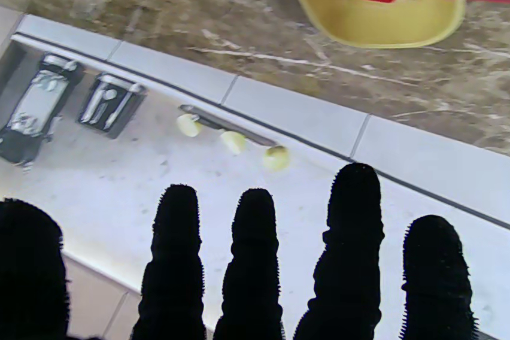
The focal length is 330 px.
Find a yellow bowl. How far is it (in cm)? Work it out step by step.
Position in the image: (409, 23)
Edge pixels: (302, 4), (454, 30)
Apparent span = √((454 - 302)² + (30 - 4)²) = 154 px
Physical span ≈ 9.4 cm
Depth = focal length · physical span / apparent span = 330 · 9.4 / 154 = 20.1 cm
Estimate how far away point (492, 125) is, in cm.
33.2
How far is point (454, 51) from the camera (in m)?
0.256
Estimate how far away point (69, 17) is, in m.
0.493
